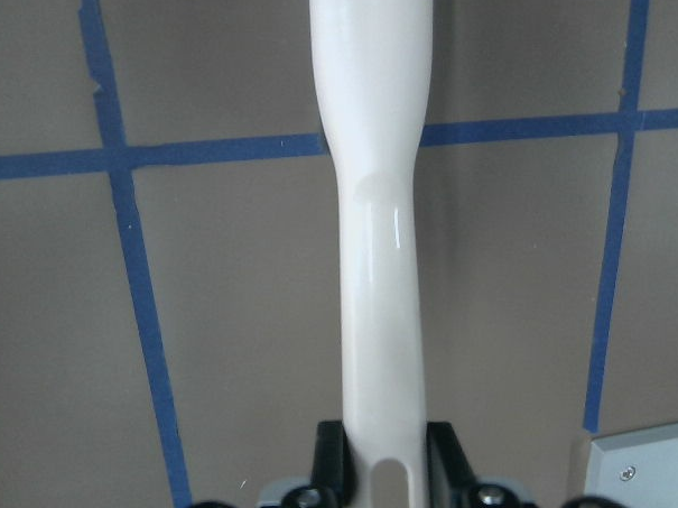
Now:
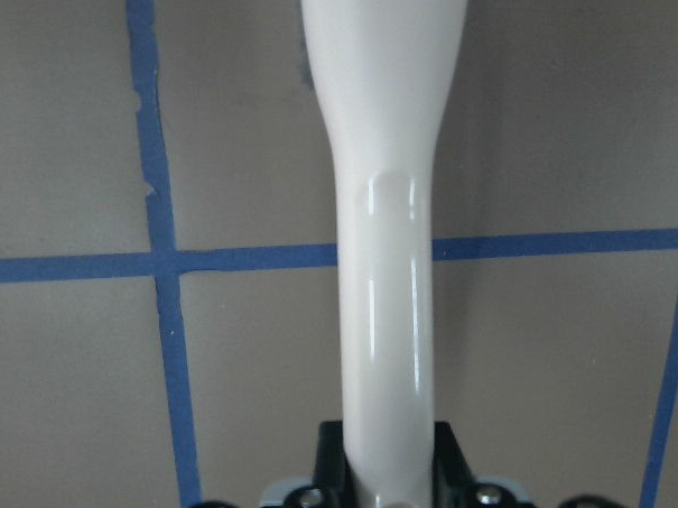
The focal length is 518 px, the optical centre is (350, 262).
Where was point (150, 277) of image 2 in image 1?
[104, 173]
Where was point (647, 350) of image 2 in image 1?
[586, 234]
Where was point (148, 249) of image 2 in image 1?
[100, 145]
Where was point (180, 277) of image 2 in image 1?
[133, 172]
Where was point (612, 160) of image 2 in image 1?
[540, 46]
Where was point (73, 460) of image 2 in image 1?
[47, 354]
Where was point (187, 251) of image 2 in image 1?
[138, 147]
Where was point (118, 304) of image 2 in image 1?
[76, 200]
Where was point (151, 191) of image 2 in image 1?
[98, 88]
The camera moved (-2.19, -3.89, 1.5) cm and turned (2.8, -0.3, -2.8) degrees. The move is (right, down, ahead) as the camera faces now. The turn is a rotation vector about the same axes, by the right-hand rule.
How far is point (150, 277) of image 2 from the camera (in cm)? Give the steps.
Match in image 1: (104, 173)
Lens distortion: small
With the camera's turn undone = (104, 173) rotated by (-2.8, 0.3, 2.8) degrees = (113, 187)
Disparity in y = 187 − 277 = -90 px
Pixels from centre = 187 − 262 = -75 px
Depth = (focal length × move down − pixels from centre × move ahead) ÷ disparity = (518 × (-3.89) − (-75) × 1.5) ÷ (-90) = (-2015.02 − (-112.5)) ÷ (-90) = -1902.52 ÷ (-90) = 21.1 cm
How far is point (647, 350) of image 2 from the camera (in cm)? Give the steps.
Match in image 1: (586, 234)
Lens distortion: small
With the camera's turn undone = (586, 234) rotated by (-2.8, 0.3, 2.8) degrees = (590, 271)
Disparity in y = 271 − 350 = -79 px
Pixels from centre = 271 − 262 = 9 px
Depth = (focal length × move down − pixels from centre × move ahead) ÷ disparity = (518 × (-3.89) − 9 × 1.5) ÷ (-79) = (-2015.02 − 13.5) ÷ (-79) = -2028.52 ÷ (-79) = 25.7 cm
